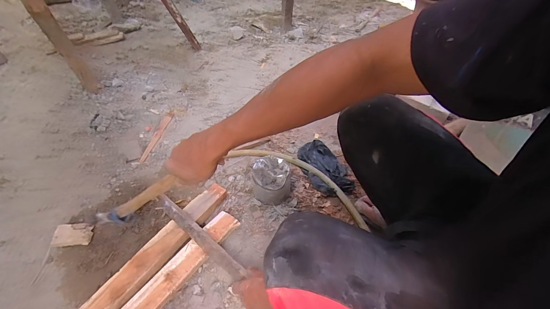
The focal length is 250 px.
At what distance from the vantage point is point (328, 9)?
5.479 feet

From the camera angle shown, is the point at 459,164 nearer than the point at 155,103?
Yes

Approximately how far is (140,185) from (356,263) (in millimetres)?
732

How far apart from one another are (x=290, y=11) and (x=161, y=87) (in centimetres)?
85.5

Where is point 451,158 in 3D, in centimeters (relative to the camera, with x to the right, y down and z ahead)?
(26.3, 0.7, 37.9)

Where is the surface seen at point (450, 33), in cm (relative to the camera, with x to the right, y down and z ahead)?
(14.6, -10.1, 21.1)

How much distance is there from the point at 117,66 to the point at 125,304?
3.755 feet

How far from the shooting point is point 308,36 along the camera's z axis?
55.55 inches

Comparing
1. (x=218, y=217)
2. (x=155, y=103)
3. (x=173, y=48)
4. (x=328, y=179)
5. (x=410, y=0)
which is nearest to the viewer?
(x=218, y=217)

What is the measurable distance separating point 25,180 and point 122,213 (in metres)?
0.566

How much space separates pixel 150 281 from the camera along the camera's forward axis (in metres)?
0.577

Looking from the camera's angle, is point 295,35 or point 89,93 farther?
point 295,35

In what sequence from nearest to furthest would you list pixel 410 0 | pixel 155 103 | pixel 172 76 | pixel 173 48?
pixel 155 103 < pixel 172 76 < pixel 173 48 < pixel 410 0

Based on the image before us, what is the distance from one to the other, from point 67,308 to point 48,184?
1.372 feet

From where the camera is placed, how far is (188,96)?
3.641ft

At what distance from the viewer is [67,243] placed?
2.174ft

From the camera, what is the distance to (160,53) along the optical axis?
139.2cm

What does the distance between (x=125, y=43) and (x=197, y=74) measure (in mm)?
576

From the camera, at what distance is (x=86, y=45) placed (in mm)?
1406

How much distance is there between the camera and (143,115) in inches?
40.28

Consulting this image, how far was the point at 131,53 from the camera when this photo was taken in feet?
4.498

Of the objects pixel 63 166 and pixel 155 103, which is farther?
pixel 155 103

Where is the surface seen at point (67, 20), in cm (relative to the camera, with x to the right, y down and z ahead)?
(-135.5, -87.5, 165.9)
